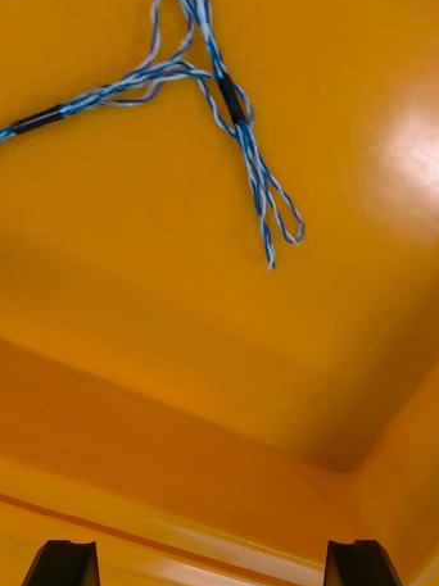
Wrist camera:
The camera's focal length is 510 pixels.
The distance from the camera to point (379,46) is 8 inches.
Measured from the camera, point (173,253) is 8 inches away.
Of point (113,427) and point (58,44), the camera is farther from point (113,427).
Measured from the camera, point (268,8) is 7 inches away.
